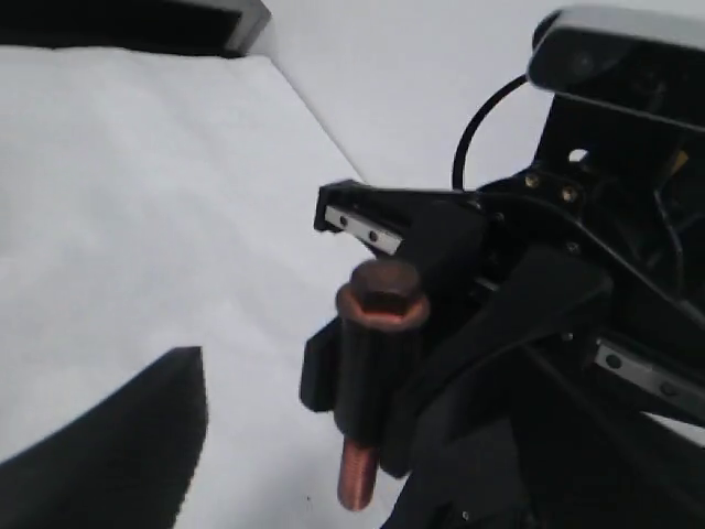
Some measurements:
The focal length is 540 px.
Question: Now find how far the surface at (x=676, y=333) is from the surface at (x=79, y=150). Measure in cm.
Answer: 51.4 centimetres

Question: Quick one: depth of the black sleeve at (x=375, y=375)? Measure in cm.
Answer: 12.6 centimetres

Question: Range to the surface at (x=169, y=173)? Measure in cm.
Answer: 57.2 centimetres

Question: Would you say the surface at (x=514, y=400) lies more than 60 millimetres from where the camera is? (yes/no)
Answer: yes

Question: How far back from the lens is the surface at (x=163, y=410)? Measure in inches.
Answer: 3.8 inches

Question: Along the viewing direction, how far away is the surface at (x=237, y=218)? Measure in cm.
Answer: 60.0 centimetres

